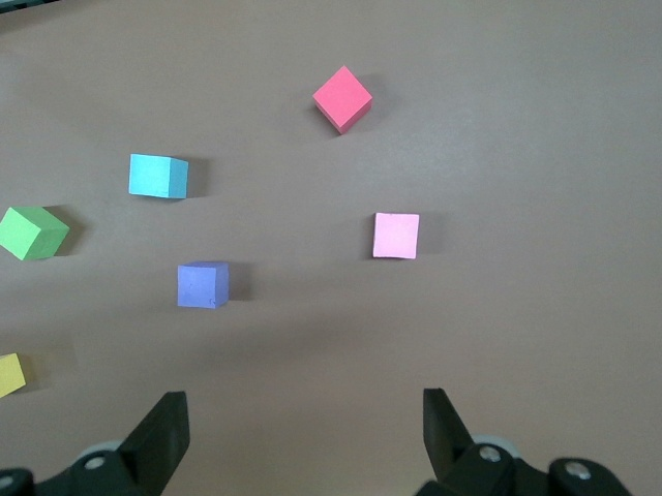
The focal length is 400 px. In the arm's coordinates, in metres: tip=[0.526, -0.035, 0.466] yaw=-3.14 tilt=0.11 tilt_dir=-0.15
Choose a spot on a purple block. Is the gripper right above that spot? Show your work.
Purple block: at (202, 284)
Where the gripper would land: (356, 257)
Error right in the picture ≈ -0.215 m
Error up in the picture ≈ -0.029 m
Picture right, in the arm's axes = (cos(yaw), sin(yaw)) = (cos(-3.14), sin(-3.14)) = (-1.000, -0.002)
Picture up, in the arm's axes = (-sin(yaw), cos(yaw)) = (0.002, -1.000)
Move = error right × picture right + error up × picture up = -0.215 × (-1.000, -0.002) + (-0.029) × (0.002, -1.000) = (0.215, 0.029) m
New position = tip + move = (0.526, -0.035) + (0.215, 0.029) = (0.741, -0.006) m
Distance to move = √(0.215² + 0.029²) = 0.217 m
Lined up (within 0.02 m)? 0.217 ≥ 0.02, so no
